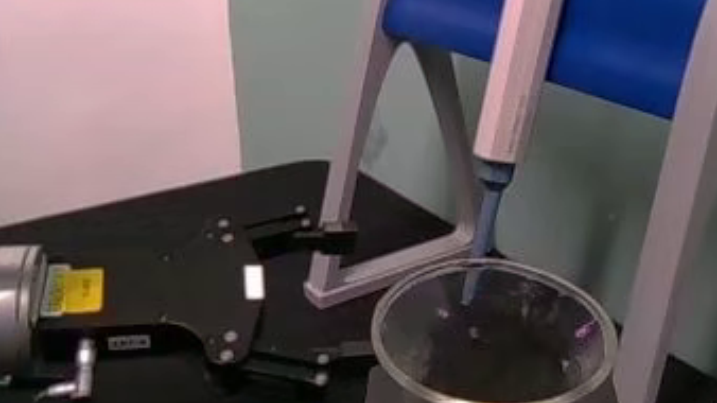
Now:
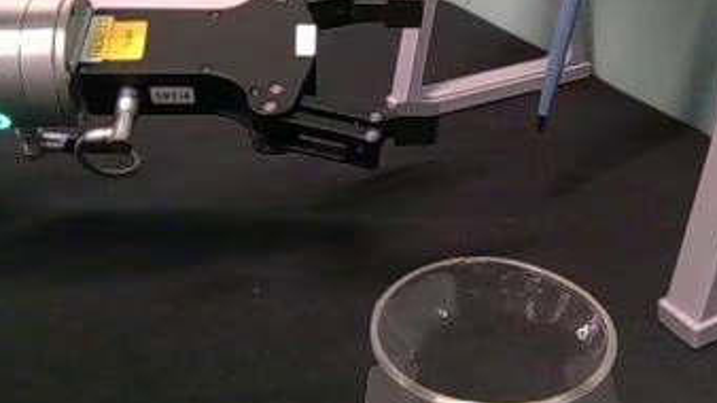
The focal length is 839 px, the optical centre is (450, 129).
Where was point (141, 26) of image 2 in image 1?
[97, 274]
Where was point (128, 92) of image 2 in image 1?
[87, 343]
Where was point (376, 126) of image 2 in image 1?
[324, 368]
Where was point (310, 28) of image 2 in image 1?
[257, 269]
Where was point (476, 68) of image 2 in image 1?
[390, 248]
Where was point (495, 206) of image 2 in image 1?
hidden
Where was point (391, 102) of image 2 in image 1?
[313, 294]
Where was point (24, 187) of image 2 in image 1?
out of view
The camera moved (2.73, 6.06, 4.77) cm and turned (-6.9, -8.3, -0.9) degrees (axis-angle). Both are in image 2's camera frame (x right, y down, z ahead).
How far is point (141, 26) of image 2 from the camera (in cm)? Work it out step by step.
Match in image 1: (97, 274)
Lens distortion: small
Without the rotation = (97, 274) rotated by (6.9, 8.3, 0.9) degrees = (235, 163)
Disparity in y = 163 - 26 = 137 px
Pixels from centre = 163 - 129 = 34 px
Depth = (focal length × move down - pixels from centre × move ahead) / disparity = (839 × 6.06 - 34 × 4.77) / 137 = (5084.34 - 162.18) / 137 = 4922.16 / 137 = 35.9 cm
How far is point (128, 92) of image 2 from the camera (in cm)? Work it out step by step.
Match in image 1: (87, 343)
Lens distortion: small
Without the rotation = (87, 343) rotated by (6.9, 8.3, 0.9) degrees = (228, 226)
Disparity in y = 226 - 92 = 134 px
Pixels from centre = 226 - 129 = 97 px
Depth = (focal length × move down - pixels from centre × move ahead) / disparity = (839 × 6.06 - 97 × 4.77) / 134 = (5084.34 - 462.69) / 134 = 4621.65 / 134 = 34.5 cm
